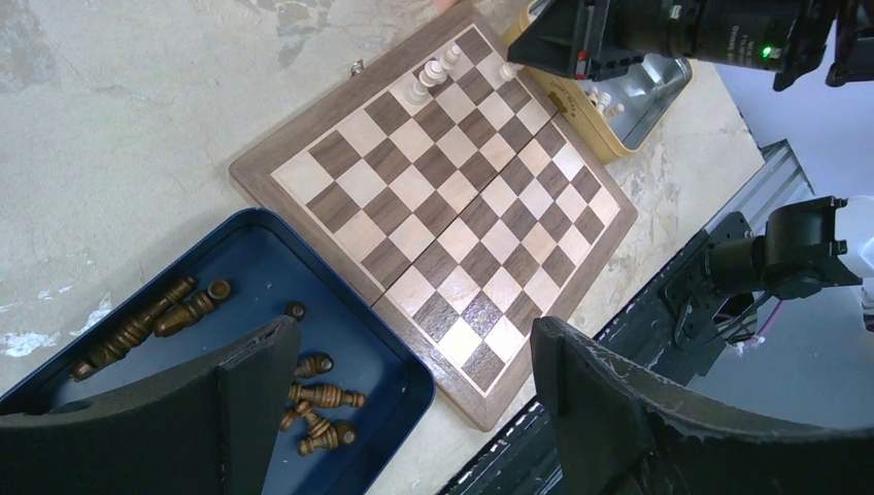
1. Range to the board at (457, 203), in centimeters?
Approx. 38.4 cm
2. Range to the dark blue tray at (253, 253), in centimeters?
Approx. 32.5 cm
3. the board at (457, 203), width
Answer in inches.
Approx. 11.2 in
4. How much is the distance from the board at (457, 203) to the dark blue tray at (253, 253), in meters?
Approx. 0.168 m
